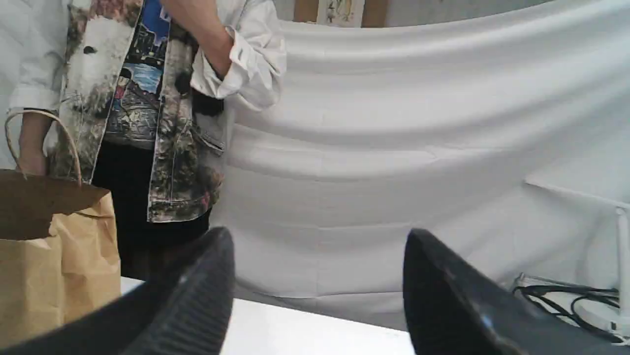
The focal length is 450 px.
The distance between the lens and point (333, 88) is 107.5 centimeters.
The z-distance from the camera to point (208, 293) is 9.6 centimeters.
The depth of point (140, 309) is 7.5 centimeters.
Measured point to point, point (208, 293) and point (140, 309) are 2.2 centimeters apart.
